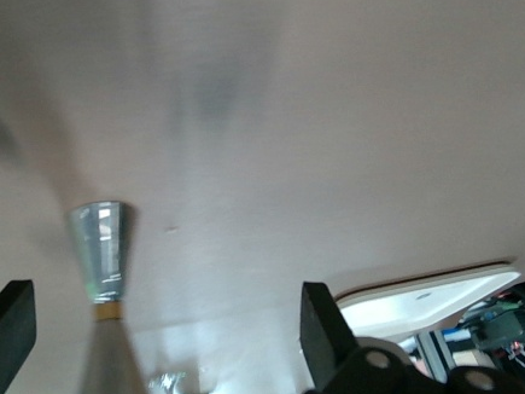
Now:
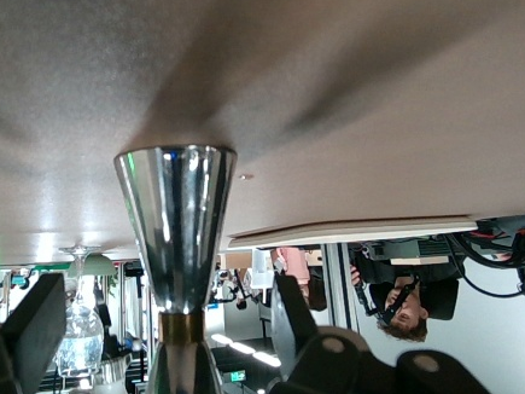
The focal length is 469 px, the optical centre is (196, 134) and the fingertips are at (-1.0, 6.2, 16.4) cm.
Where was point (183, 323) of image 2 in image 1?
[103, 311]
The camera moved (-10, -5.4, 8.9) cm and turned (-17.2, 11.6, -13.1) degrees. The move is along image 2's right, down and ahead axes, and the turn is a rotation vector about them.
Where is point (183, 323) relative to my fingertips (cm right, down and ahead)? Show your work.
In image 1: (103, 311)
Lens distortion: small
With the camera's turn undone = (103, 311) rotated by (17.2, -11.6, 13.1) degrees = (-15, 134)
Shift in x = -15 - 183 = -198 px
Pixels from centre = -15 - 196 = -211 px
Depth = (focal length * move right - pixels from centre * move ahead) / shift = (469 * (-10) - (-211) * 8.9) / (-198) = (-4690 - (-1877.9)) / (-198) = -2812.1 / (-198) = 14.2 cm
Right of the camera = (x - centre x) * depth / focal length = (183 - 196) * 14.2 / 469 = -0.4 cm
Down from the camera = (y - centre y) * depth / focal length = (323 - 134) * 14.2 / 469 = 5.7 cm
Offset = (right, down, depth) - fingertips = (-0.4, 5.7, 14.2) - (-1.0, 6.2, 16.4) = (0.6, -0.5, -2.2) cm
Between the fingers? yes
